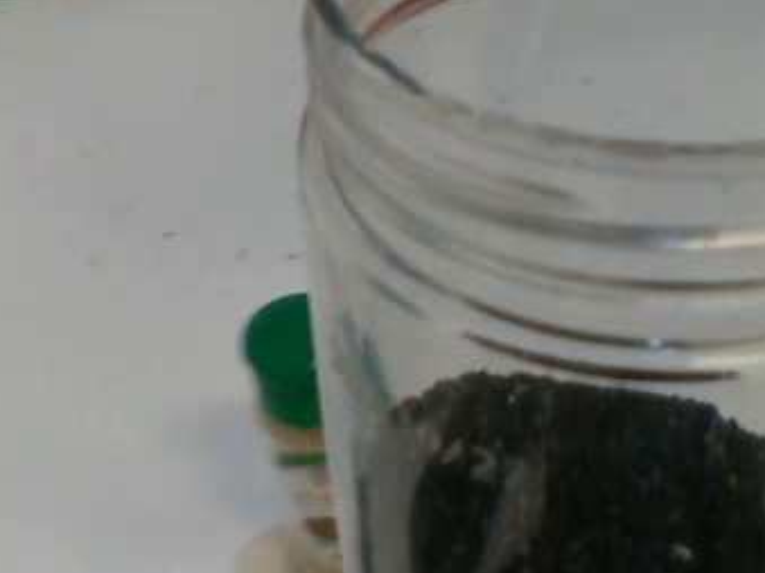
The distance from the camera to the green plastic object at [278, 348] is 0.39 metres.
